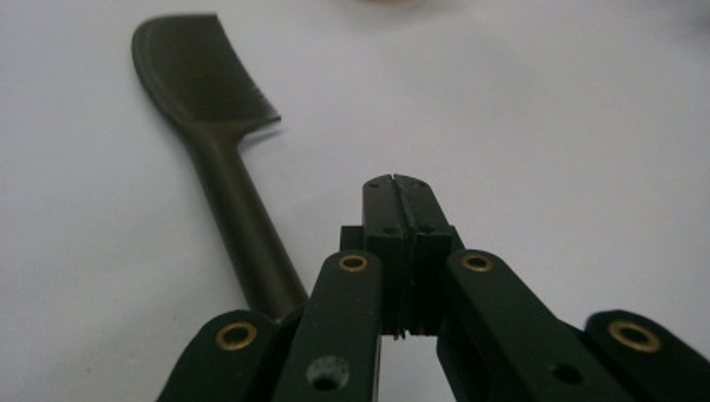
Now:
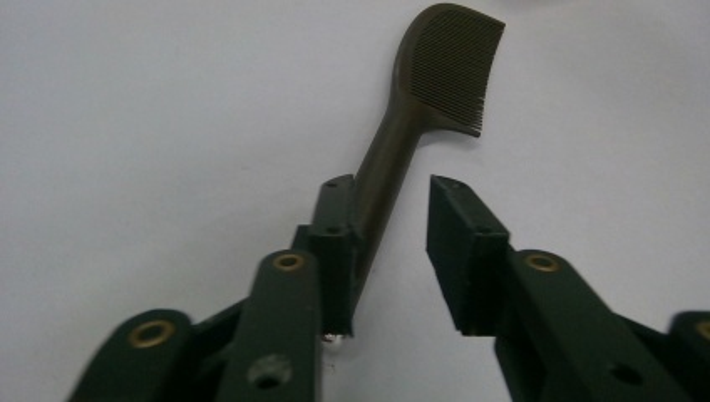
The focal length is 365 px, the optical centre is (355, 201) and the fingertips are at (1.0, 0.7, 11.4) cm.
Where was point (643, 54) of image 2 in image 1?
[484, 70]
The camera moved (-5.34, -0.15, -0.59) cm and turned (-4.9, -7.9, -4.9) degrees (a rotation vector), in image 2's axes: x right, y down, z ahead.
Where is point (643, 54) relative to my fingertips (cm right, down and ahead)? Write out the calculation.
Match in image 1: (484, 70)
Lens distortion: small
With the camera's turn undone = (484, 70) rotated by (4.9, 7.9, 4.9) degrees = (563, 39)
Shift in x = 563 - 643 = -80 px
Pixels from centre = 563 - 355 = 208 px
Depth = (focal length * move right - pixels from centre * move ahead) / shift = (365 * (-5.34) - 208 * (-0.59)) / (-80) = (-1949.1 - (-122.72)) / (-80) = -1826.38 / (-80) = 22.8 cm
Right of the camera ≈ 18.2 cm
Down from the camera ≈ -9.3 cm
Offset = (right, down, depth) - fingertips = (18.2, -9.3, 22.8) - (1.0, 0.7, 11.4) = (17.2, -10.0, 11.4) cm
Is that point where the fingertips would close? no
